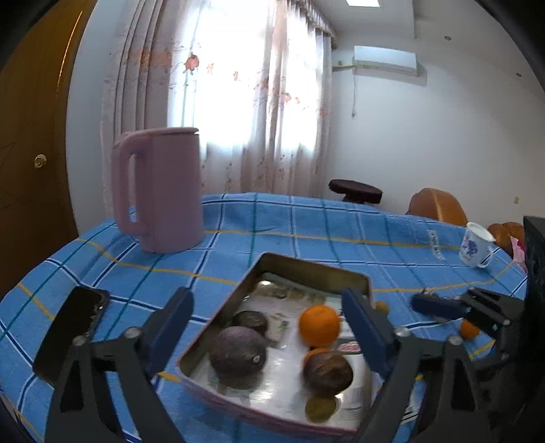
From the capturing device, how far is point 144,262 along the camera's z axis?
300mm

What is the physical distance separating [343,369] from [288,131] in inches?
72.35

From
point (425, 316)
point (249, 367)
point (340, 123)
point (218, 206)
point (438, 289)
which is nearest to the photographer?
point (249, 367)

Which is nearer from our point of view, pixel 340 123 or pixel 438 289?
pixel 438 289

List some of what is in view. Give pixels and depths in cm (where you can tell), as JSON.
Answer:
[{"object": "large purple fruit", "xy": [238, 356], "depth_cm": 13.5}, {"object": "black phone", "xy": [72, 334]}, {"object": "pink jug", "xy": [160, 191], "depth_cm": 29.7}, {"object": "metal tray", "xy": [313, 269], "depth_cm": 26.7}, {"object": "small orange", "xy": [469, 329]}, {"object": "small dark fruit", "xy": [250, 322], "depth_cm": 19.2}]

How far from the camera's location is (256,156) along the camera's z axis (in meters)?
1.373

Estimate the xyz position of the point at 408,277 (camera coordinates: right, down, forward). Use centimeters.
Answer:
(25.9, 8.2, 30.9)

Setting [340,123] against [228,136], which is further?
[340,123]

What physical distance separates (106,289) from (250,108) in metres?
1.351

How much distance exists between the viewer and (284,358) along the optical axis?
0.179 meters

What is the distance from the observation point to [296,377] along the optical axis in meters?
0.160

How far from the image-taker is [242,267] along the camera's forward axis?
31.6 centimetres

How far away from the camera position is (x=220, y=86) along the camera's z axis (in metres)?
0.958

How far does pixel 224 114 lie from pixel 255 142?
0.322 metres

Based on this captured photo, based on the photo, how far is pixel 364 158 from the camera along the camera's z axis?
7.348 ft

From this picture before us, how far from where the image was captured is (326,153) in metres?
2.298

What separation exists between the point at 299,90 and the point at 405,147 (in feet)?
4.616

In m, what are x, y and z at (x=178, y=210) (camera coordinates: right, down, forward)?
(-0.148, -0.039, 0.328)
